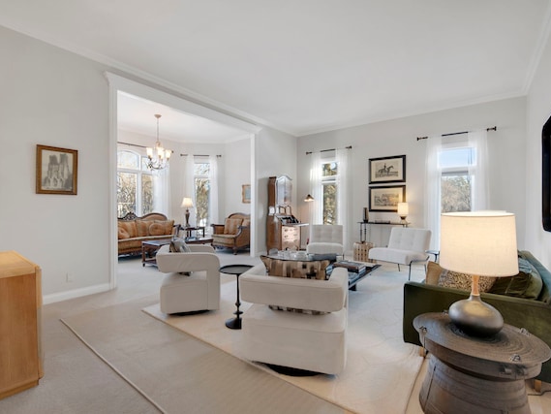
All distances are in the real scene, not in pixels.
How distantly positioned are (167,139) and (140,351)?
6846 millimetres

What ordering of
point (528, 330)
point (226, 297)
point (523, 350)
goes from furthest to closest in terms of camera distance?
1. point (226, 297)
2. point (528, 330)
3. point (523, 350)

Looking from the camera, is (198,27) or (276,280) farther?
(198,27)

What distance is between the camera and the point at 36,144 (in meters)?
3.23

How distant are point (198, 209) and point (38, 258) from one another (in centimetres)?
548

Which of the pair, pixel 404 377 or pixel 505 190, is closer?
pixel 404 377

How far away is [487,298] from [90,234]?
4.29 m

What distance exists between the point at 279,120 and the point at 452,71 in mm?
3449

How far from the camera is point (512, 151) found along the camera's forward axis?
525 cm

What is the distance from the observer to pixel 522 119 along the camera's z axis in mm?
5185

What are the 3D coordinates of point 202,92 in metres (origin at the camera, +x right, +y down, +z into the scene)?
(-1.27, -1.99, 4.97)

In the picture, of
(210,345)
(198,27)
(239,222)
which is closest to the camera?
(210,345)

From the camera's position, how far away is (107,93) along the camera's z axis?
3.85m

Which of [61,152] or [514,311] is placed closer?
[514,311]

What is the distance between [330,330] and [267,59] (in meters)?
3.43

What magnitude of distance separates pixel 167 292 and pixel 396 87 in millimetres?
4664

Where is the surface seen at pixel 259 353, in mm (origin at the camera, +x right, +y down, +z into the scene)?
(-126, 1072, 2114)

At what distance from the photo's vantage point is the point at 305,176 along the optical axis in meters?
7.77

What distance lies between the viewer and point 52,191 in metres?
3.37

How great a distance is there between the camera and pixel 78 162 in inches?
142

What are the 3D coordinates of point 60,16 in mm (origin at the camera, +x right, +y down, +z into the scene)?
(-2269, -1998, 2936)

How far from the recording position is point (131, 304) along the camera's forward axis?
3380mm

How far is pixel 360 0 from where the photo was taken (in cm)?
277
